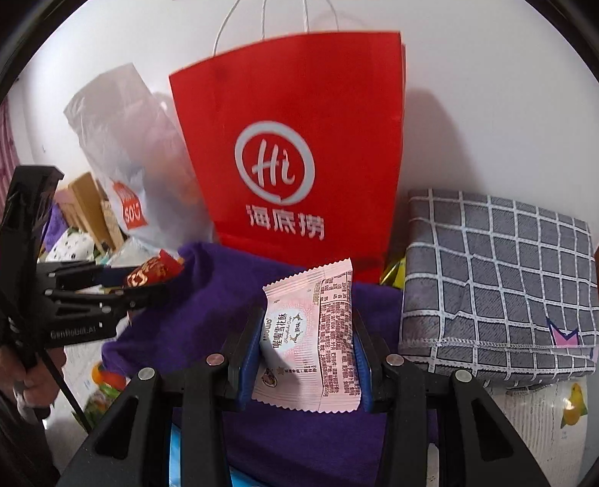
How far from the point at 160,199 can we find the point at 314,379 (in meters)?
0.304

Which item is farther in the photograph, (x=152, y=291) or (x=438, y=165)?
(x=438, y=165)

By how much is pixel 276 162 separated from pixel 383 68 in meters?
0.123

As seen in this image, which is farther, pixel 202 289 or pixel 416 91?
pixel 202 289

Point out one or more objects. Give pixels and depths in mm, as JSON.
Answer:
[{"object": "purple towel", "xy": [209, 301], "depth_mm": 284}, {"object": "red packet", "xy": [152, 274], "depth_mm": 171}, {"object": "pink snack packet", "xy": [308, 339], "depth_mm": 90}, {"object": "folded grey checked cloth", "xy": [499, 285], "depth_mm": 181}]

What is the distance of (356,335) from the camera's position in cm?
8.9

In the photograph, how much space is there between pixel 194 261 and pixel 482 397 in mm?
333

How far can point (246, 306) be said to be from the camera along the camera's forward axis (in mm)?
272

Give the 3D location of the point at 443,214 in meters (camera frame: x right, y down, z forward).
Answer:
(0.176, -0.038, 0.249)

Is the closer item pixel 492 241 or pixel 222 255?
pixel 492 241

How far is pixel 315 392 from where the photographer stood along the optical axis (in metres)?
0.078

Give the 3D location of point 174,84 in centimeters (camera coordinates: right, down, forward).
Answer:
(-13.3, -16.9, 18.1)

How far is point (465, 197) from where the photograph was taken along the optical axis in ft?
0.808

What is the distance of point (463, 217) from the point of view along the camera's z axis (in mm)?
239

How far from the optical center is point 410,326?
7.12 inches

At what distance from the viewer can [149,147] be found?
247 mm

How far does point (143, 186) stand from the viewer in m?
0.259

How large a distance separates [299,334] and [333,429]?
139 mm
